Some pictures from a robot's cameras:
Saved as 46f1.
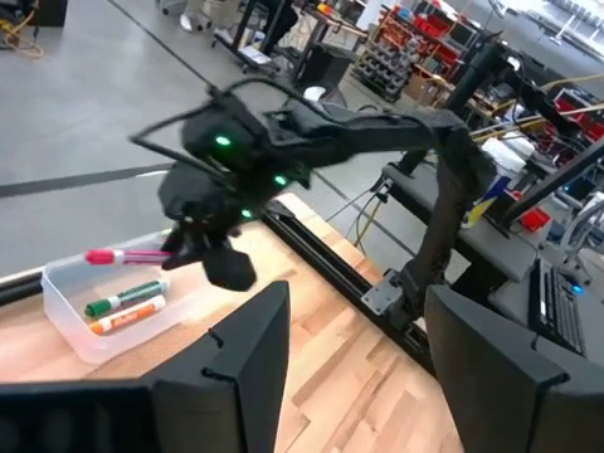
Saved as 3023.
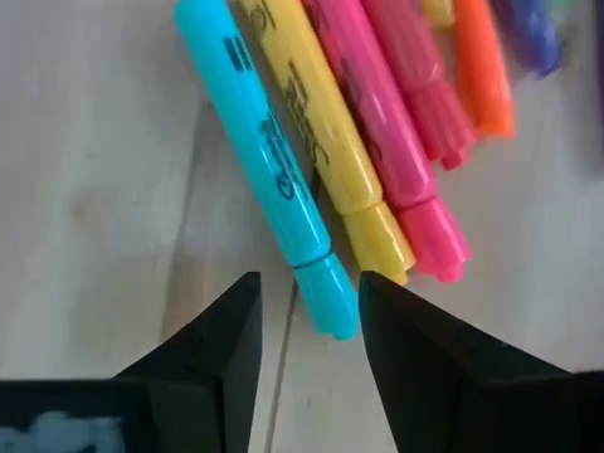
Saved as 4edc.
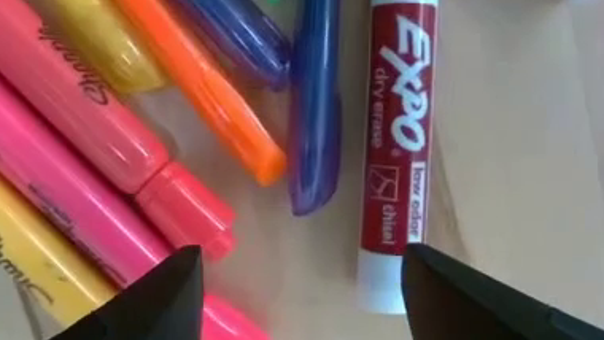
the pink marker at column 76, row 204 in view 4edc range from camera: 12.9 cm
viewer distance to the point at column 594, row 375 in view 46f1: 5.9 cm
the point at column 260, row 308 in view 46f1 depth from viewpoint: 8.7 cm
